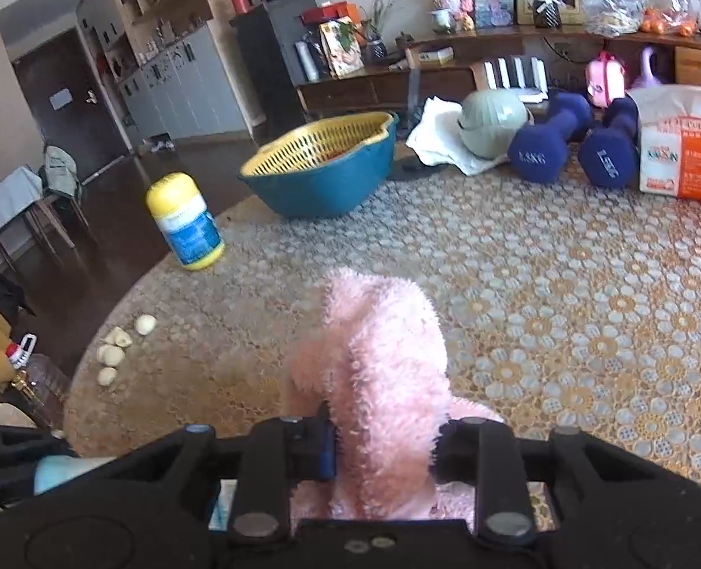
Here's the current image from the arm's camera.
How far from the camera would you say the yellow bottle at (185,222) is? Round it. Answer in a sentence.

The camera is separated from the yellow bottle at (185,222) by 18 inches.

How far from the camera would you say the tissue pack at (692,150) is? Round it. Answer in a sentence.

The camera is separated from the tissue pack at (692,150) by 11 inches.

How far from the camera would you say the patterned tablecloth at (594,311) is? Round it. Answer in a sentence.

The camera is separated from the patterned tablecloth at (594,311) by 10 inches.

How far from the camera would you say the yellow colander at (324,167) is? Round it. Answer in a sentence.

The camera is separated from the yellow colander at (324,167) by 17 inches.

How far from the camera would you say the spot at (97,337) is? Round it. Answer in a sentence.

The camera is separated from the spot at (97,337) by 19 inches.

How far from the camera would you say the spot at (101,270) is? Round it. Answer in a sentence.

The camera is separated from the spot at (101,270) by 85 inches.

